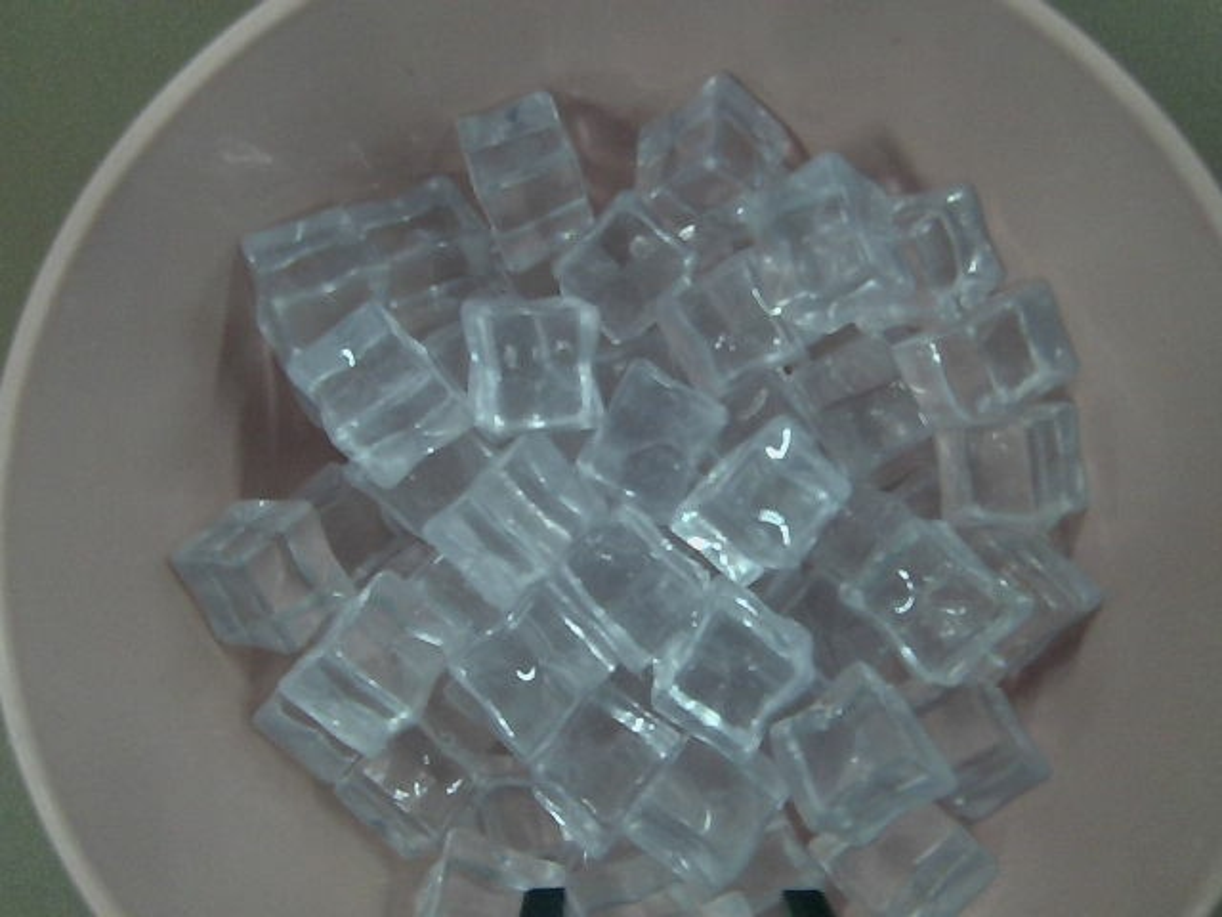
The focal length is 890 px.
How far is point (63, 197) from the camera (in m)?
0.22
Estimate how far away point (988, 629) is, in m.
0.16
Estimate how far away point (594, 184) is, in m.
0.17
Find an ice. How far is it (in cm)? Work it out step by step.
Location: (260, 572)
Edges: (228, 510), (306, 641)
Apparent size = √((306 − 228)² + (641 − 510)²) = 152 px
True size ≈ 3.0 cm
Depth = focal length × true size ÷ apparent size = 890 × 3.0 ÷ 152 = 17.6 cm
